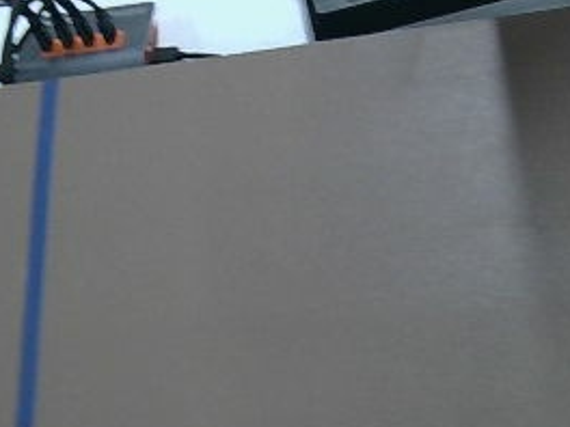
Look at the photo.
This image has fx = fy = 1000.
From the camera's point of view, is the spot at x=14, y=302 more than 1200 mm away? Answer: no
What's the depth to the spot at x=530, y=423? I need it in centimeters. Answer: 44.6 cm
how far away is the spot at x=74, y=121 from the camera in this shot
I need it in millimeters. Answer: 596 mm
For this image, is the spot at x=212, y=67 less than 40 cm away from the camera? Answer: no
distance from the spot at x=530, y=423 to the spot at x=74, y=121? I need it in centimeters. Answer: 31.7 cm
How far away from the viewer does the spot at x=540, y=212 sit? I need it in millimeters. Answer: 484 mm
